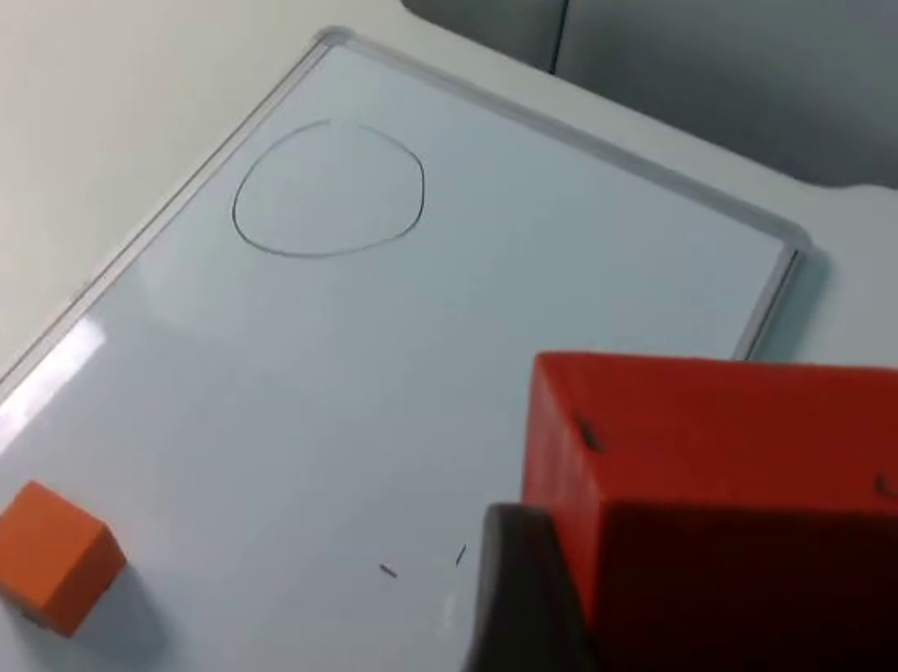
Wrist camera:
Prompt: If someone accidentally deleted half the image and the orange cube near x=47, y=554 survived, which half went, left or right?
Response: right

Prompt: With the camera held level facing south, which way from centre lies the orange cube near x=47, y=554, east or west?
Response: east

